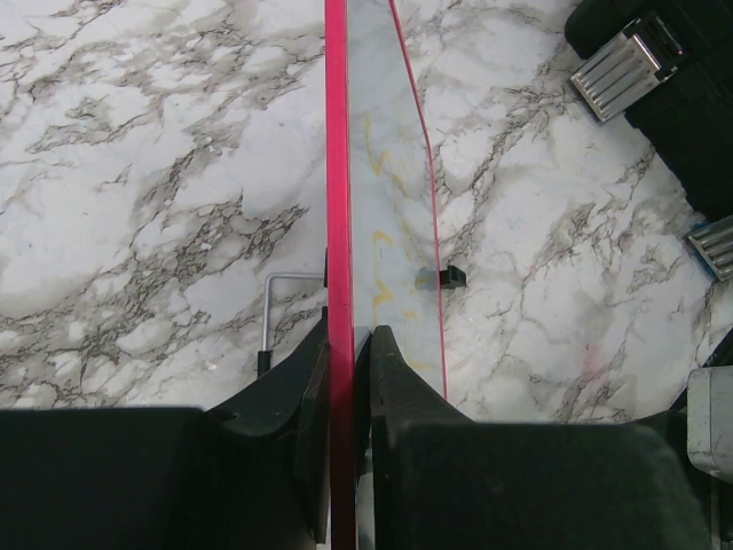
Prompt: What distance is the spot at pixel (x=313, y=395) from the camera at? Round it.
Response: 3 inches

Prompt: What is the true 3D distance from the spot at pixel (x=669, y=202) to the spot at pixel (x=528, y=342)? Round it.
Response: 10 inches

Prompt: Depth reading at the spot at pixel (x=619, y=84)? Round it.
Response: 18 inches

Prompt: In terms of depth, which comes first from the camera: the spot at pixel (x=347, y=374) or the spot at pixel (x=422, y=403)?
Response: the spot at pixel (x=422, y=403)

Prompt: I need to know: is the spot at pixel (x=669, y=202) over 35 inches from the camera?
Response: no

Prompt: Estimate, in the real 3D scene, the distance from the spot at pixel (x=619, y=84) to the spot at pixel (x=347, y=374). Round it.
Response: 20 inches

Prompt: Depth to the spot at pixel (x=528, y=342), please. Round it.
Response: 17 inches

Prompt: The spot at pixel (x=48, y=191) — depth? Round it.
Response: 14 inches

